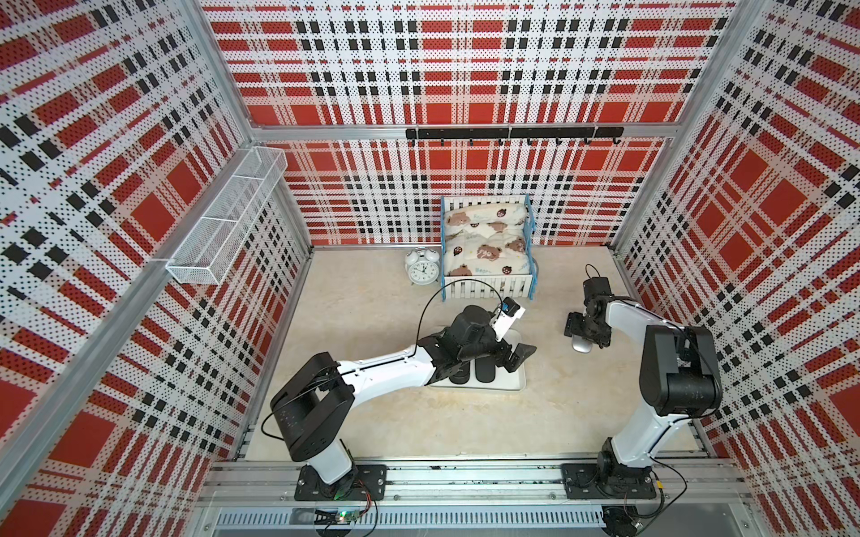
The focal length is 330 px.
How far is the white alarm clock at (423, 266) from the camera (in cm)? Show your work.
Endpoints: (423, 246), (423, 285)
True size ≈ 13.4 cm
Apparent size = 285 − 246 = 39 px
Distance from the camera = focal length × true size / apparent size = 330 × 13.4 / 39 = 113.4 cm
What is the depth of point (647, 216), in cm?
109.7
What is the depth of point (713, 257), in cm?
82.9
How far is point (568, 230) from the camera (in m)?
1.23
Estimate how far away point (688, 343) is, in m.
0.54
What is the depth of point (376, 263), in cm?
118.5
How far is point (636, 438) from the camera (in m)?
0.59
